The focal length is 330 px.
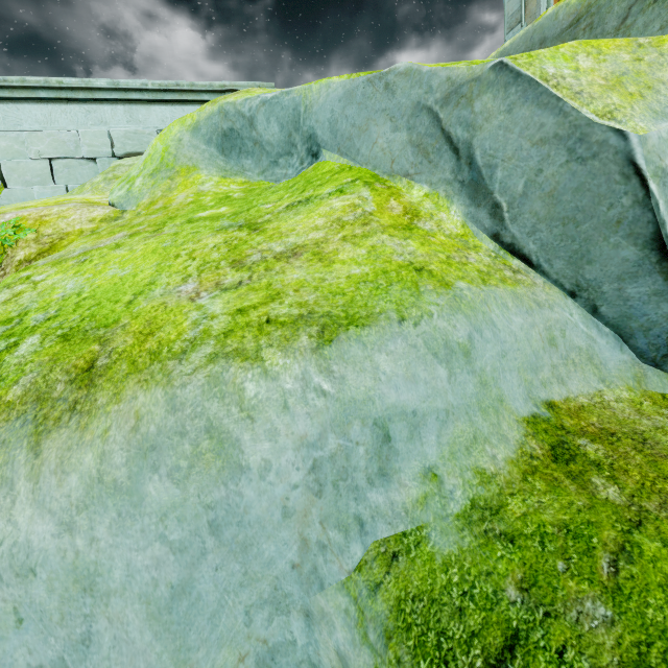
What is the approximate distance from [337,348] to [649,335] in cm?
159

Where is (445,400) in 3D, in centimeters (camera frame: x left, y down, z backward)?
(-43, 26, -129)

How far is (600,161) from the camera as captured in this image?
1.54 m

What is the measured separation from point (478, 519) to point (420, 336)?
2.21 feet

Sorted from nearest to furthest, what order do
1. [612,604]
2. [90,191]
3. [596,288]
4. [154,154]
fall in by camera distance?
[612,604]
[596,288]
[154,154]
[90,191]

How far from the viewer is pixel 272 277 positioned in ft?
5.25

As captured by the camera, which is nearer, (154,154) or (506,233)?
(506,233)

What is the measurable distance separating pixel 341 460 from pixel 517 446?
0.74 metres

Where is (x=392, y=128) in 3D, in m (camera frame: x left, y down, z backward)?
(-0.45, -1.55, -2.53)

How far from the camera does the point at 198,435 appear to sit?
1.12 metres

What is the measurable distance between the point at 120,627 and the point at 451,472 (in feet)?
3.96

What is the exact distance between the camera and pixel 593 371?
5.67ft

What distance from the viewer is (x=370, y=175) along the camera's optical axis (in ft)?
8.73

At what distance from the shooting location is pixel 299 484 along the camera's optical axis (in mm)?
1131

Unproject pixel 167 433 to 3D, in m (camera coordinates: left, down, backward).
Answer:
(0.56, 0.34, -1.13)

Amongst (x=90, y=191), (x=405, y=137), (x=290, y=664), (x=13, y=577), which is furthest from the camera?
(x=90, y=191)

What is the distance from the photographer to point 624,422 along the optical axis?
5.00ft

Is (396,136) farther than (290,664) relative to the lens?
Yes

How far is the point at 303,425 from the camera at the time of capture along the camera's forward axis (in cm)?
113

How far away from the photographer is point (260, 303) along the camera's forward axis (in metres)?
1.41

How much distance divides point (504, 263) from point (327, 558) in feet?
5.59

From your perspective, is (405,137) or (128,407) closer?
(128,407)

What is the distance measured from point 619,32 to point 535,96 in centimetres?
296
